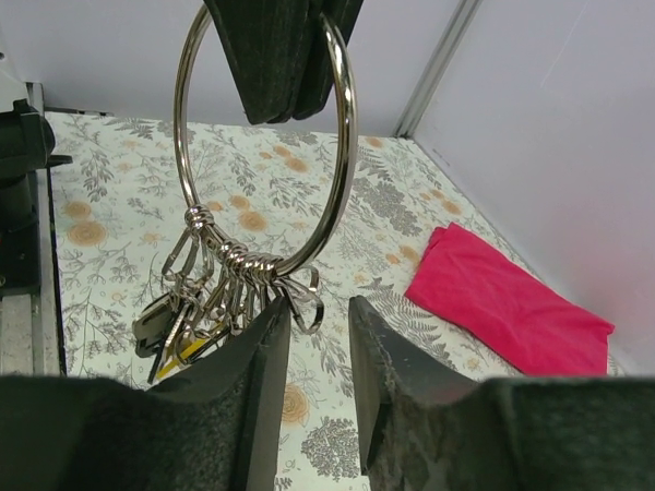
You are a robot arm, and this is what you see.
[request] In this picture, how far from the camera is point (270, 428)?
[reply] 0.094 meters
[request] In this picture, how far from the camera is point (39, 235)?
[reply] 0.442 meters
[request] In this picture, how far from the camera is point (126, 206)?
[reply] 0.523 meters
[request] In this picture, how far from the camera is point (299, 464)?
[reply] 0.374 meters
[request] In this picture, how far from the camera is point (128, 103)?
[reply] 0.717 meters
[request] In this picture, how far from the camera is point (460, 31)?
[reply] 0.864 meters
